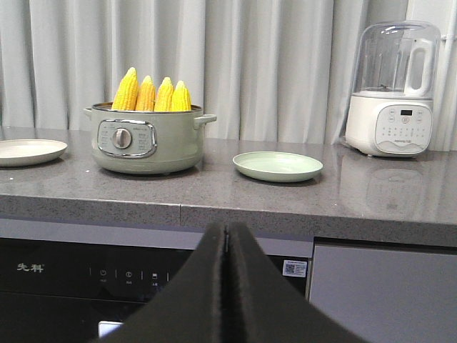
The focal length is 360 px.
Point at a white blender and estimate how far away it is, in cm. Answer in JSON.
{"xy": [390, 107], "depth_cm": 93.8}
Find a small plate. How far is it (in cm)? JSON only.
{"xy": [273, 163], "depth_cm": 84.1}
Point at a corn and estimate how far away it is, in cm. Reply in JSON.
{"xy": [124, 101], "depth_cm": 80.7}
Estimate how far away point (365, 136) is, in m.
0.991
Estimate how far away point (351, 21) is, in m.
1.094
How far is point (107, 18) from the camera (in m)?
1.158
